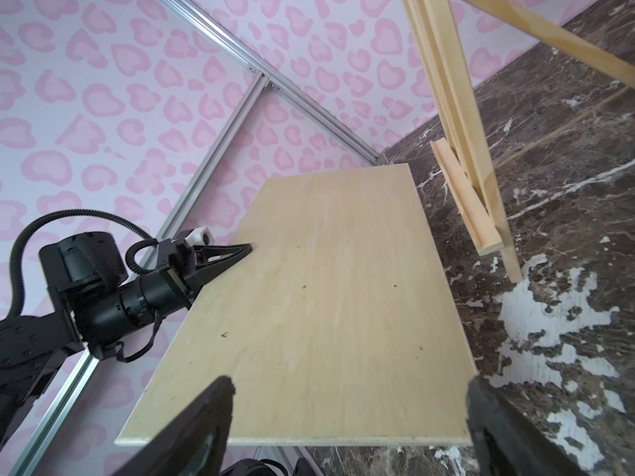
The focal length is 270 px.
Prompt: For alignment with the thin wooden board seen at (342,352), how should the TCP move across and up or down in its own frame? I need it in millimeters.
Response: Left 5 mm, down 110 mm.

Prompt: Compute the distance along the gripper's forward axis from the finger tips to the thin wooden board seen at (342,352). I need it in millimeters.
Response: 114 mm.

